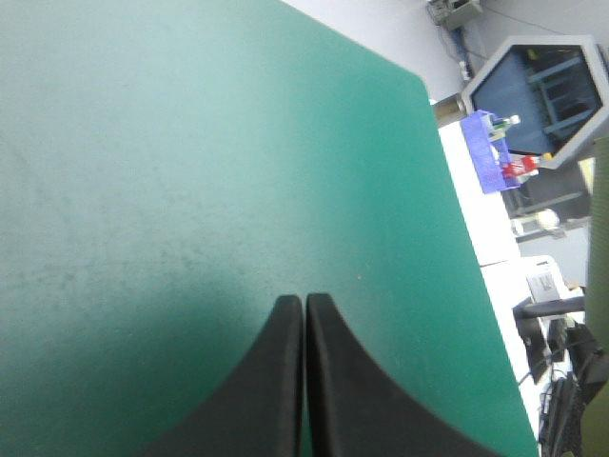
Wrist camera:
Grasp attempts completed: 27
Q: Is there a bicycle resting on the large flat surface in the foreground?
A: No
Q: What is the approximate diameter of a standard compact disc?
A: 12 centimetres
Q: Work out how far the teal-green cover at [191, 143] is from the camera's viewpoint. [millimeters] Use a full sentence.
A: Seen from the camera, the teal-green cover at [191, 143] lies at a depth of 399mm.
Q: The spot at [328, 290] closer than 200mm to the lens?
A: no
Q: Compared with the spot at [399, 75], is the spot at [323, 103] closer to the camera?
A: yes
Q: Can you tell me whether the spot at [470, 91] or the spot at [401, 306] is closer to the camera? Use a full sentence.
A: Of the two, the spot at [470, 91] and the spot at [401, 306], the one nearest the camera is the spot at [401, 306].
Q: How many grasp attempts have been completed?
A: A total of 27 grasp attempts have been completed.
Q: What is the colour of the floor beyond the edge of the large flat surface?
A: White
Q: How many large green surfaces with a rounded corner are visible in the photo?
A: One
